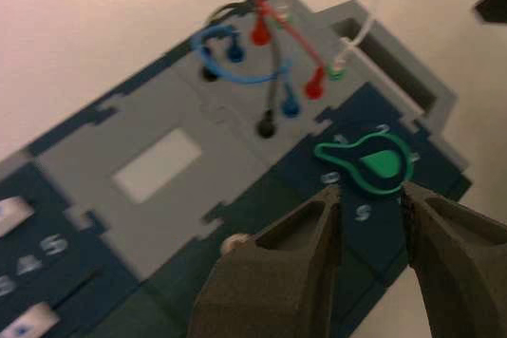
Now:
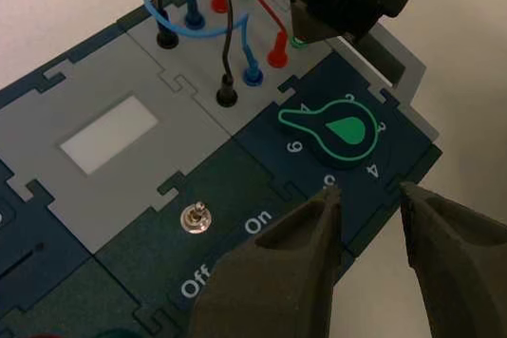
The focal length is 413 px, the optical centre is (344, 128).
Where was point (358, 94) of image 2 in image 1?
[391, 124]
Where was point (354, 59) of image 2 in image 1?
[387, 89]
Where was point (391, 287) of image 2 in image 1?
[419, 310]
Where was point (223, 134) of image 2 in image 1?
[262, 165]
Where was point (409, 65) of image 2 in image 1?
[440, 95]
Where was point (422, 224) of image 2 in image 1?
on the gripper
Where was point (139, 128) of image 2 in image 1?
[184, 159]
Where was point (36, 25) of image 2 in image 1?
[84, 51]
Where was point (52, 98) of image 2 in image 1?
[106, 130]
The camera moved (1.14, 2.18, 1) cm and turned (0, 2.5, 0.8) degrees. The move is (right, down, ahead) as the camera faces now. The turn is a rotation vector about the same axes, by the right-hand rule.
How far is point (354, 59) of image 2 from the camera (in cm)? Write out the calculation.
Match in image 1: (387, 89)
Lens distortion: small
Corrected for the turn = (387, 89) rotated by (0, -2.5, -0.8) degrees = (368, 89)
Parallax in y = 89 - 59 = 30 px
Pixels from centre = 89 - 128 = -39 px
Depth = (focal length * move down - pixels from centre * move ahead) / parallax = (413 * 2.18 - (-39) * 1) / 30 = (900.34 - (-39)) / 30 = 939.34 / 30 = 31.3 cm
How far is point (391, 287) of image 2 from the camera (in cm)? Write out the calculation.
Match in image 1: (419, 310)
Lens distortion: small
Corrected for the turn = (419, 310) rotated by (0, -2.5, -0.8) degrees = (403, 308)
Parallax in y = 308 - 287 = 21 px
Pixels from centre = 308 - 128 = 180 px
Depth = (focal length * move down - pixels from centre * move ahead) / parallax = (413 * 2.18 - 180 * 1) / 21 = (900.34 - 180) / 21 = 720.34 / 21 = 34.3 cm
